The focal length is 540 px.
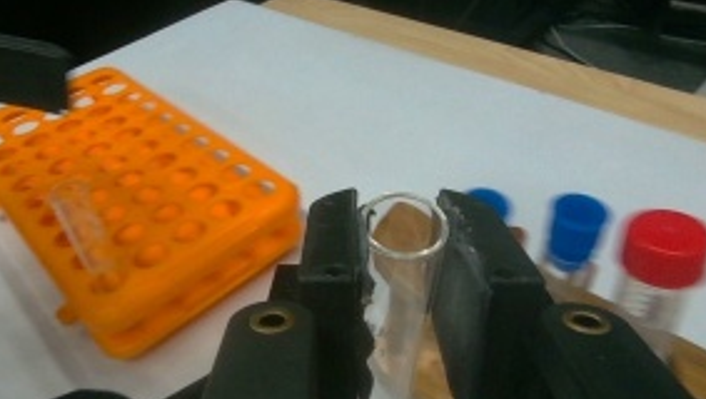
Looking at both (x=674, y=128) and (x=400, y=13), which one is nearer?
(x=674, y=128)

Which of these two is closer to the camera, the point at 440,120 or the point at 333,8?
the point at 440,120

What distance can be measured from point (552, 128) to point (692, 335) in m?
0.18

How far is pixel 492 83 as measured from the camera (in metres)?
0.46

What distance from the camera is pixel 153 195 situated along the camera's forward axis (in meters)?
0.31

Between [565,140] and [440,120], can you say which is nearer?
[565,140]

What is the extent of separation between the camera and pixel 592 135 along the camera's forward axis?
1.280 ft

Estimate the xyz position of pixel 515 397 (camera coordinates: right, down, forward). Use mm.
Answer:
(24, 30, 80)

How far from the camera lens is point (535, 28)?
181.0 cm

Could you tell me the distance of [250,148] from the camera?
1.353ft

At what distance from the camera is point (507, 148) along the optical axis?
38.6 cm

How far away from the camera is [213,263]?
0.27 m

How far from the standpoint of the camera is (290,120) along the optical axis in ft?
1.44

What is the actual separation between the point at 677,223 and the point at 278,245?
0.21 meters

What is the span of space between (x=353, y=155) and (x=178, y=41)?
29.4cm

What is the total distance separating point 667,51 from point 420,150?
1.73 metres

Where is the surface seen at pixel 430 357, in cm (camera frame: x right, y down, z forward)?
(3.6, 7.3, 25.0)

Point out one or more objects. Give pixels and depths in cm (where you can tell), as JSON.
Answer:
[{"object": "orange rack", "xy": [140, 220], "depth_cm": 28.3}, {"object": "clear uncapped test tube", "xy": [390, 347]}]
